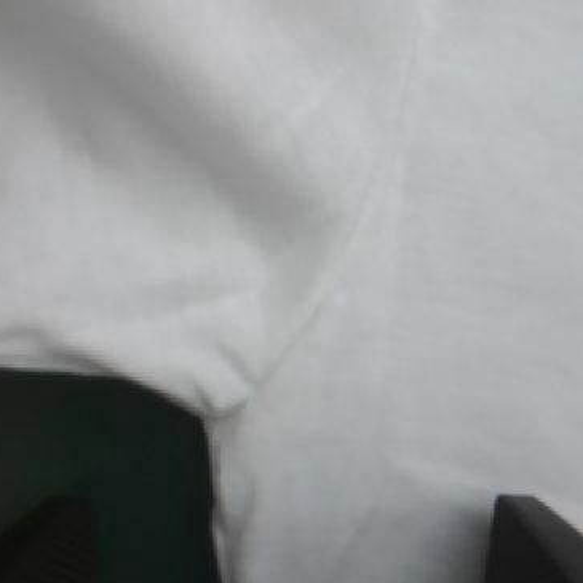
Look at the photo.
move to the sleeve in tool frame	left: 0.03 m, up: 0.05 m, forward: 0.02 m
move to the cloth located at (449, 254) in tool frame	right: 0.02 m, up: 0.04 m, forward: 0.02 m
